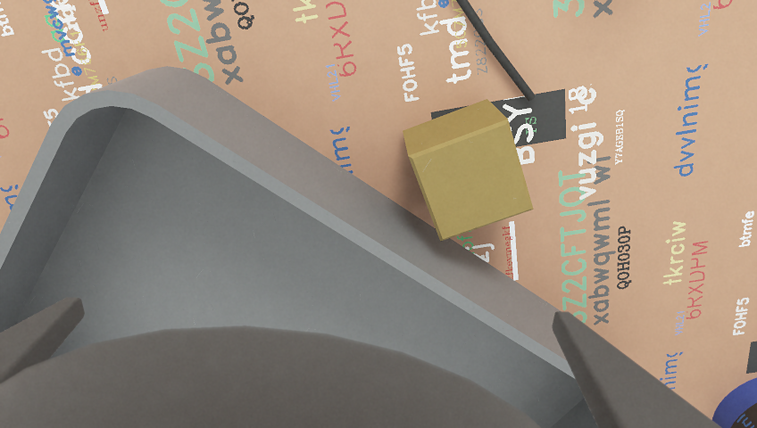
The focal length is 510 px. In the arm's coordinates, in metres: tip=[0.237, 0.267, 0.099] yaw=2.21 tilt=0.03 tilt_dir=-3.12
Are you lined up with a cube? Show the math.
Cube: at (468, 168)
Going straight down, the gripper lands at: (348, 124)
Offset right in the picture ≈ 0.052 m
Offset up in the picture ≈ -0.007 m
Picture right, in the arm's axes = (cos(yaw), sin(yaw)) = (cos(2.21), sin(2.21)) = (-0.597, 0.803)
Picture up, in the arm's axes = (-sin(yaw), cos(yaw)) = (-0.803, -0.597)
Move = offset right × picture right + offset up × picture up = 0.052 × (-0.597, 0.803) + (-0.007) × (-0.803, -0.597) = (-0.025, 0.046) m
Target = tip + move = (0.237, 0.267) + (-0.025, 0.046) = (0.212, 0.313) m
Length of the move = √((-0.025)² + 0.046²) = 0.052 m
Lined up (within 0.02 m)? 0.052 ≥ 0.02, so no
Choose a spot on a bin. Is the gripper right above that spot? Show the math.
Bin: at (254, 251)
Going straight down, the gripper lands at: (348, 124)
Offset right in the picture ≈ -0.050 m
Offset up in the picture ≈ -0.070 m
Picture right, in the arm's axes = (cos(yaw), sin(yaw)) = (cos(2.21), sin(2.21)) = (-0.597, 0.803)
Picture up, in the arm's axes = (-sin(yaw), cos(yaw)) = (-0.803, -0.597)
Move = offset right × picture right + offset up × picture up = -0.050 × (-0.597, 0.803) + (-0.070) × (-0.803, -0.597) = (0.086, 0.002) m
Target = tip + move = (0.237, 0.267) + (0.086, 0.002) = (0.323, 0.269) m
Length of the move = √(0.086² + 0.002²) = 0.086 m
Lined up (within 0.02 m)? 0.086 ≥ 0.02, so no
